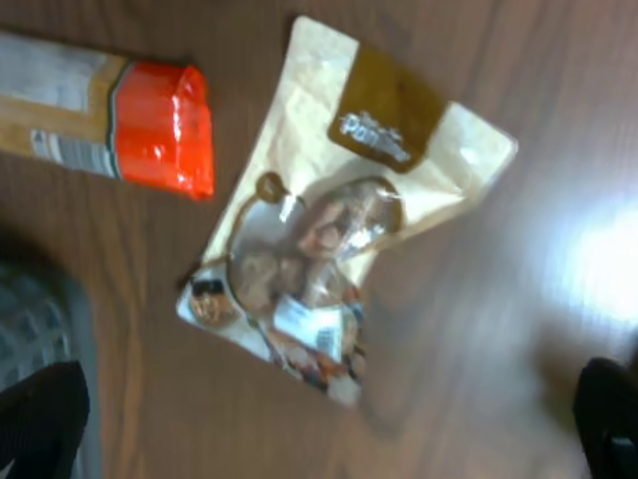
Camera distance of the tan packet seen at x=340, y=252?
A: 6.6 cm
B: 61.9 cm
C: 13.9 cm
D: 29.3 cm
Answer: D: 29.3 cm
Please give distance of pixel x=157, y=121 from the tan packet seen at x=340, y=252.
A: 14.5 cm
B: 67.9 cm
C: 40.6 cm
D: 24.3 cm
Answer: A: 14.5 cm
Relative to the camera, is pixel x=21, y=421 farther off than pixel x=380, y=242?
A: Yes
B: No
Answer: B: No
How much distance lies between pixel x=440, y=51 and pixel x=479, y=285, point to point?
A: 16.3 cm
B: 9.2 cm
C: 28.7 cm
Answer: A: 16.3 cm
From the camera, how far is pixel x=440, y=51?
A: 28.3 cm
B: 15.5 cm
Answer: A: 28.3 cm
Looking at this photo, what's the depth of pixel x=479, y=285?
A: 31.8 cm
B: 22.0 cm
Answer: A: 31.8 cm
